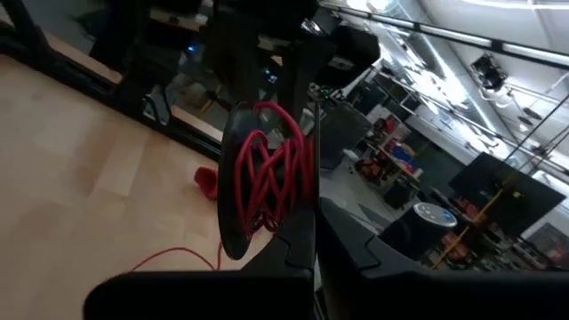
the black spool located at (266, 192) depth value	4.7 inches.
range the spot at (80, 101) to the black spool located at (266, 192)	20.8 inches.
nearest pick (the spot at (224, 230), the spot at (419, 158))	The spot at (224, 230).
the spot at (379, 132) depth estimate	198.7 inches.
